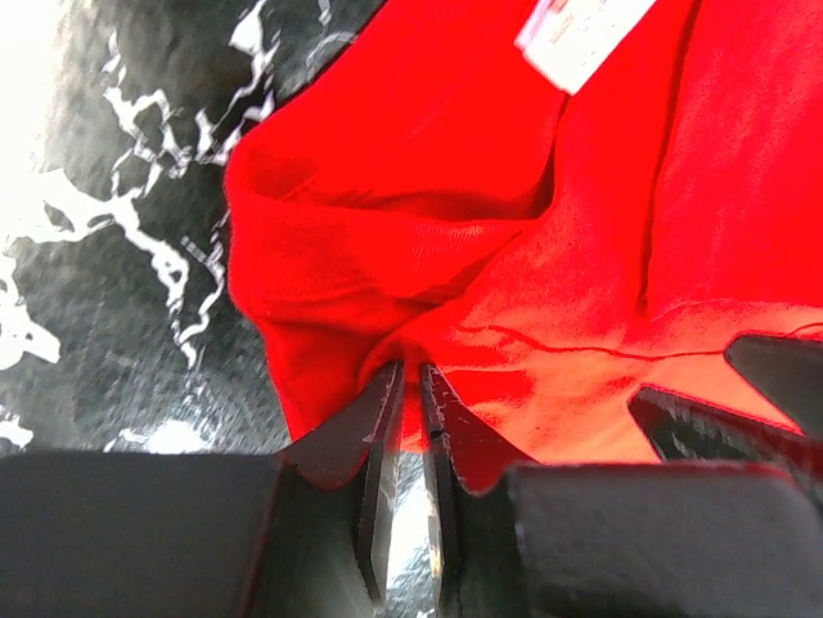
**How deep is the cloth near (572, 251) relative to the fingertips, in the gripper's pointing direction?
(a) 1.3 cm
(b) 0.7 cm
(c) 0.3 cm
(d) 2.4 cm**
d

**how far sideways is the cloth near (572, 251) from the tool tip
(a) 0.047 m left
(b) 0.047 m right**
b

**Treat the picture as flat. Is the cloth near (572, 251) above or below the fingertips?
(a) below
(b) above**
b

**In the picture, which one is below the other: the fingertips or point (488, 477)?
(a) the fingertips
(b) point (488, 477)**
b

